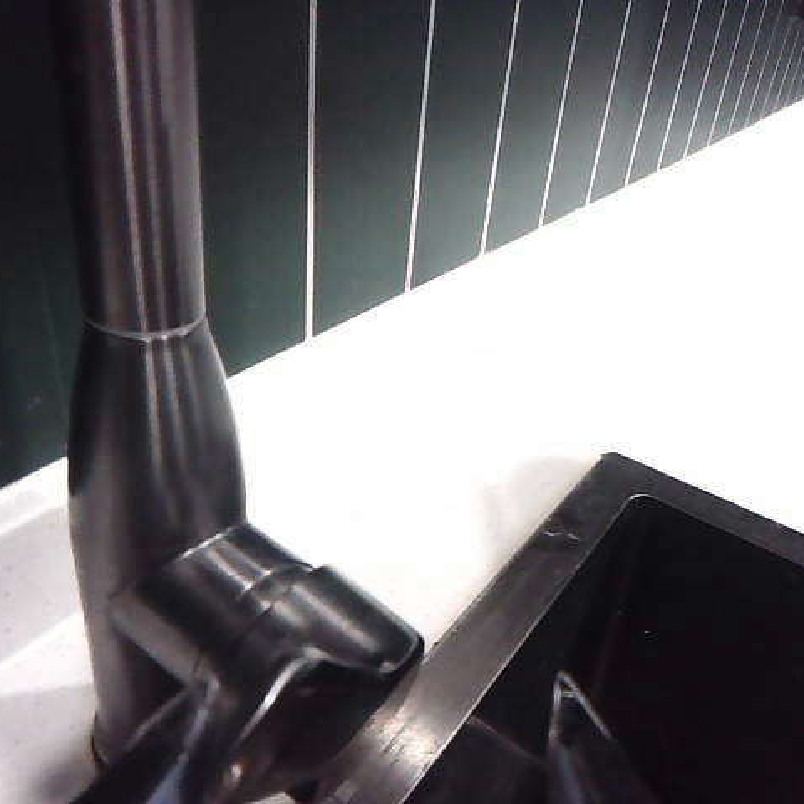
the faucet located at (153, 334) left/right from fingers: left by 5.5 centimeters
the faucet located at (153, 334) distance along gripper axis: 8.2 centimeters
